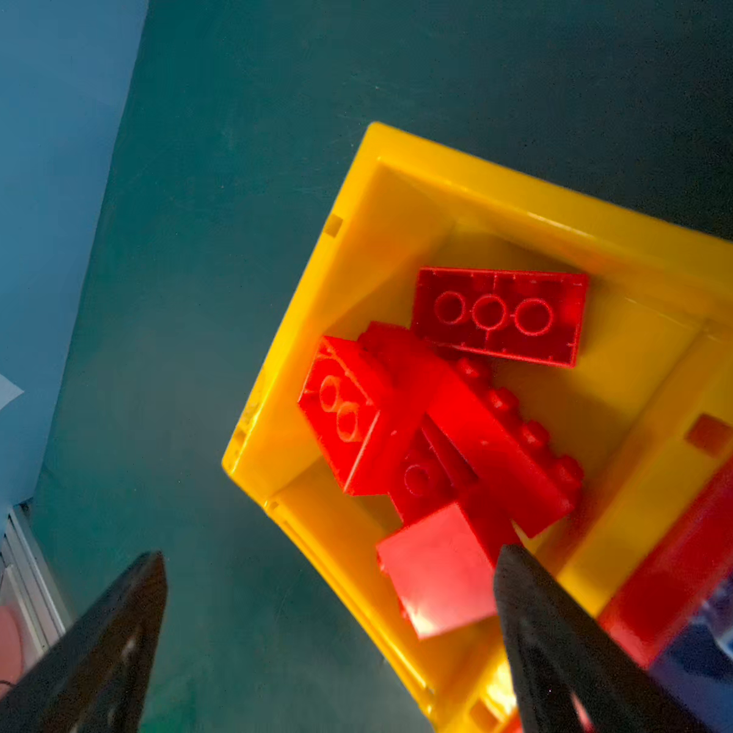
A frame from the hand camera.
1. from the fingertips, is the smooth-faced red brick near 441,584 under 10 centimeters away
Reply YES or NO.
YES.
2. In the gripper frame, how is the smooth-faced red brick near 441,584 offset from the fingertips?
Right 4.1 centimeters; down 3.4 centimeters; forward 2.0 centimeters.
